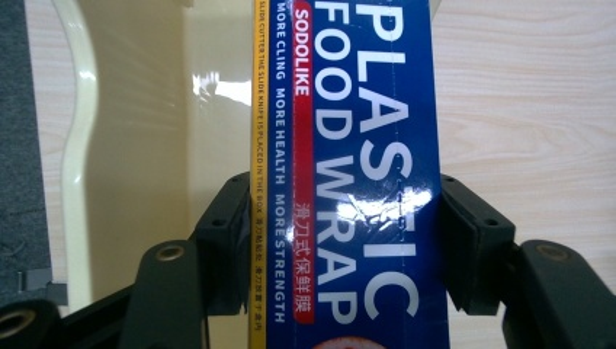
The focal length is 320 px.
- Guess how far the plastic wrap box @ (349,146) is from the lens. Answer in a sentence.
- The distance between the lens and the plastic wrap box @ (349,146) is 9cm.
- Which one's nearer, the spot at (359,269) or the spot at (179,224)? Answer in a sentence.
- Of the two, the spot at (359,269) and the spot at (179,224), the one nearest the camera is the spot at (359,269).
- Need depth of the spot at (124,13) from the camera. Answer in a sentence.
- Relative to the camera, the spot at (124,13) sits at a depth of 18cm.
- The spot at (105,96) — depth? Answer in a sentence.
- The image puts the spot at (105,96) at a depth of 15cm.
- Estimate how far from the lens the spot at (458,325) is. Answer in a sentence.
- Relative to the camera, the spot at (458,325) sits at a depth of 34cm.
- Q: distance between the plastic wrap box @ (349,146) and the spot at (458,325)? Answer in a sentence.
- Measured in 3D, the distance from the plastic wrap box @ (349,146) to the spot at (458,325) is 35cm.
